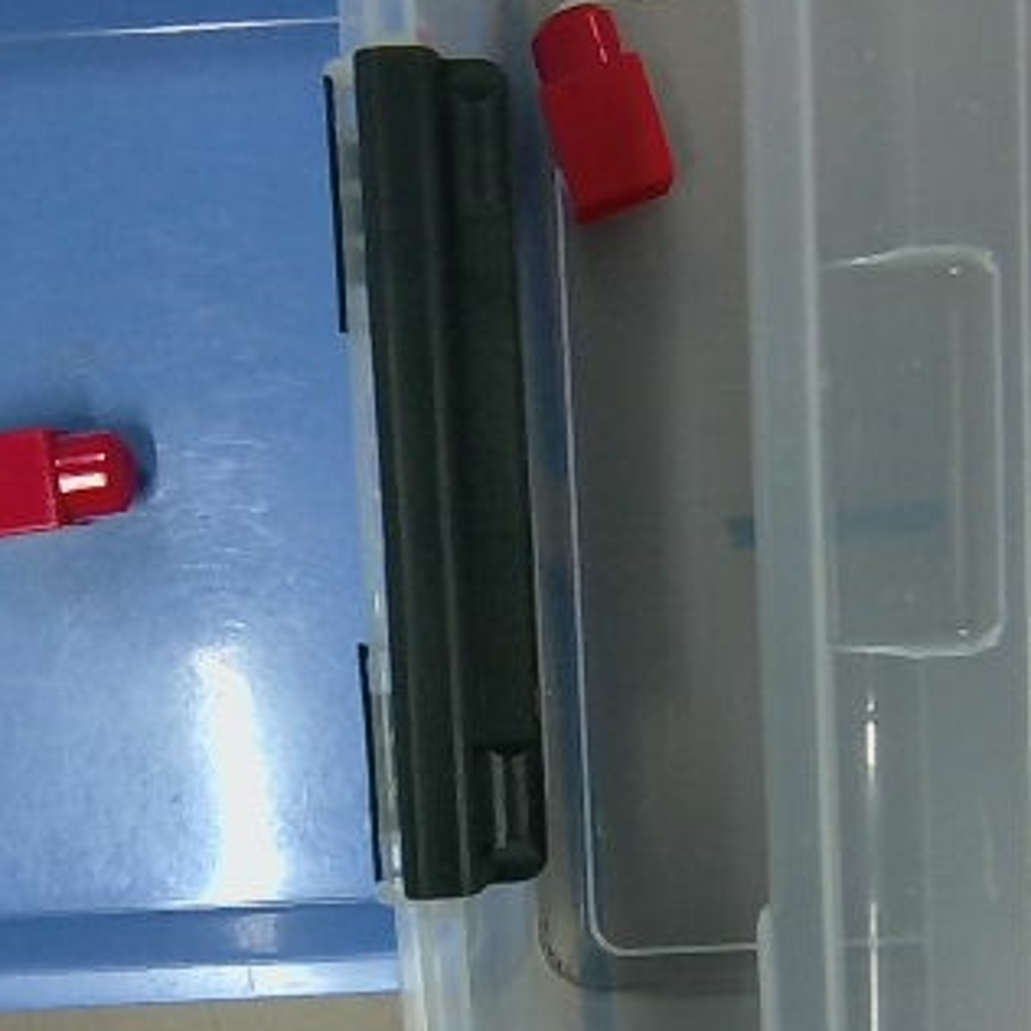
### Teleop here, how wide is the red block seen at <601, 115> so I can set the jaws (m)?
0.031

